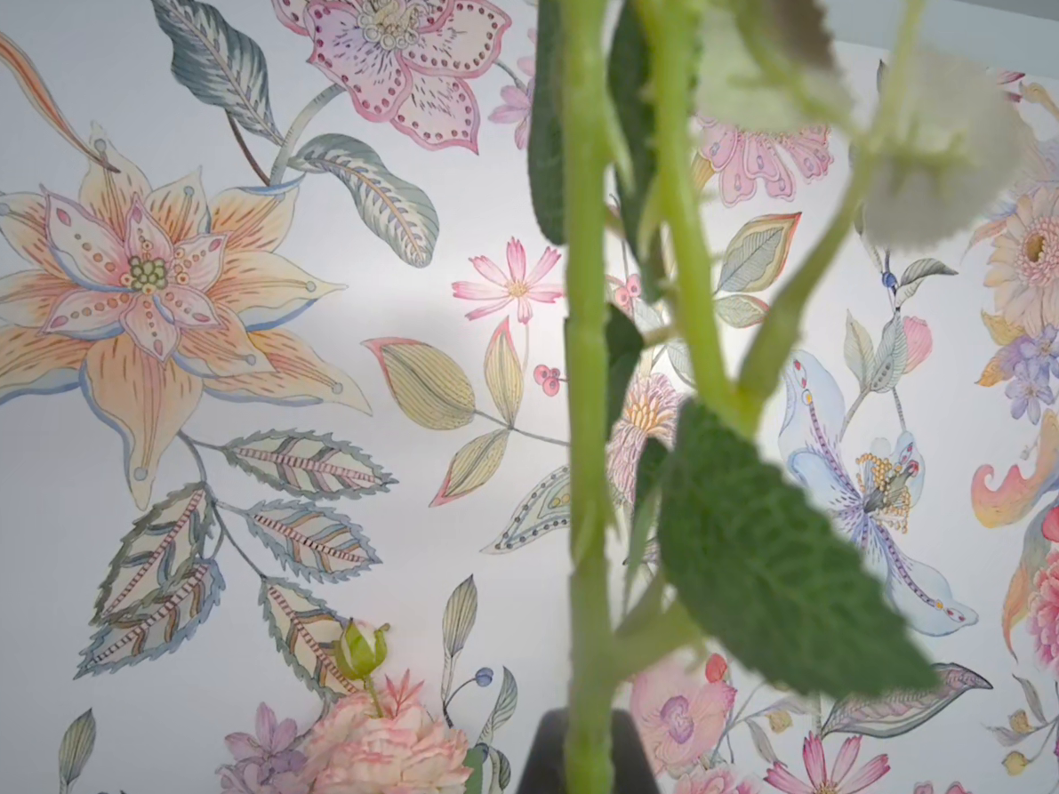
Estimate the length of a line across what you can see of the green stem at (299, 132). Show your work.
Real span ≈ 7.4 cm
Edges: (269, 176), (334, 83)
Span in the image = √((334 − 269)² + (176 − 83)²) = 113 px
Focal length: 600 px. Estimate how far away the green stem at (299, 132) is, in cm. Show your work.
Depth = focal length × real span ÷ span in the image = 600 × 7.4 ÷ 113 = 39.3 cm
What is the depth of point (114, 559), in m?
0.363
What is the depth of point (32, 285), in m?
0.359
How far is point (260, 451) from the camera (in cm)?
38.5
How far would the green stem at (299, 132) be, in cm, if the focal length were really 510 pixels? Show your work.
Depth = focal length × real span ÷ span in the image = 510 × 7.4 ÷ 113 = 33.4 cm
